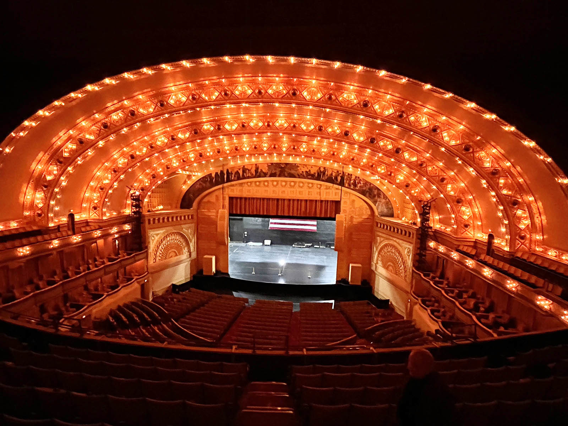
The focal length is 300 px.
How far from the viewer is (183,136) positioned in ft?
46.8

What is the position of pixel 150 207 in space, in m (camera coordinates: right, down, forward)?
(-8.32, -0.34, 18.94)

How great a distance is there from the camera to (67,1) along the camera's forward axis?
614 cm

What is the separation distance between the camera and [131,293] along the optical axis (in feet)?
51.6

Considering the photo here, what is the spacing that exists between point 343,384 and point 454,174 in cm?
1168

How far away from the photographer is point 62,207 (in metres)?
13.7

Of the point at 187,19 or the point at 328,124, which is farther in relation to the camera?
the point at 328,124

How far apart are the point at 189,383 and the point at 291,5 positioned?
6.79 meters

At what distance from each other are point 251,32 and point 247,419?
6.96 m

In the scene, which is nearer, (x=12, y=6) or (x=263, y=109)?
(x=12, y=6)

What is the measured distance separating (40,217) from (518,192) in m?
18.4

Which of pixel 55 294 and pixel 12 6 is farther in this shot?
pixel 55 294

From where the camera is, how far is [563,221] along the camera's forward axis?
949cm

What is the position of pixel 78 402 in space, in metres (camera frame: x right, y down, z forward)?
(-2.47, 2.28, 3.64)

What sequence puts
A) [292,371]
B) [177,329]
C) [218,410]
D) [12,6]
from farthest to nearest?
[177,329] → [12,6] → [292,371] → [218,410]

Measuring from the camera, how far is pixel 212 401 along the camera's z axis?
13.4ft

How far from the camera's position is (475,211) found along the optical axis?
1333 cm

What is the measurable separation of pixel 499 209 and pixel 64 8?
47.1ft

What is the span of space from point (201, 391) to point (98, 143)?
11.6m

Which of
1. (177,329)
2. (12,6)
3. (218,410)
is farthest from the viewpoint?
(177,329)

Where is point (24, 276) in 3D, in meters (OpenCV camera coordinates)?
(-10.06, 2.47, 11.77)

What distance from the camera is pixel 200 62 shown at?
7.45m

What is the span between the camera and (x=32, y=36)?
264 inches
